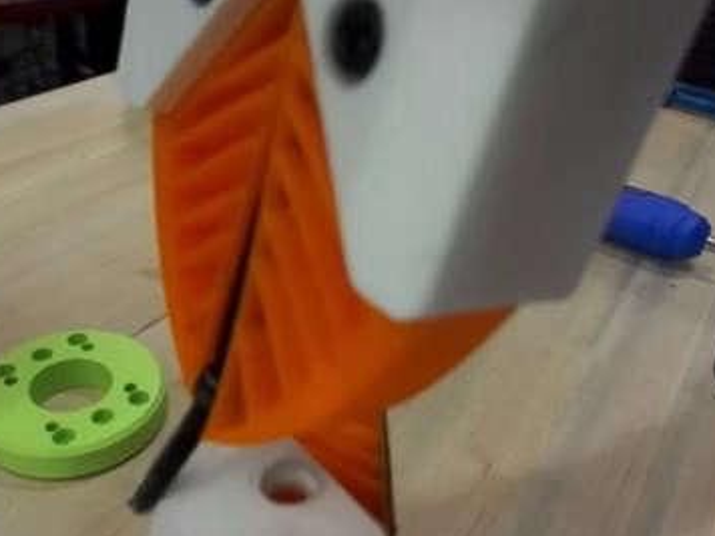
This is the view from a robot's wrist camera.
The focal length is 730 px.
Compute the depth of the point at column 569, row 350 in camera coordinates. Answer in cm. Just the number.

44.1

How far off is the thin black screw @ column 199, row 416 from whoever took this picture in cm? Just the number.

14.9

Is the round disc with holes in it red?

No, it's green.

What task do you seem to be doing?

I seem to be moving a thin dark part, perhaps to put it into a hole in the green disc.

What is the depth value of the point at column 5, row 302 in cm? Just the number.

42.8

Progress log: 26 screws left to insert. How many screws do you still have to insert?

26 screws

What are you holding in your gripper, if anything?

A thin black screw-like piece

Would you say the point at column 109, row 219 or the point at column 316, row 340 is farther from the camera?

point at column 109, row 219

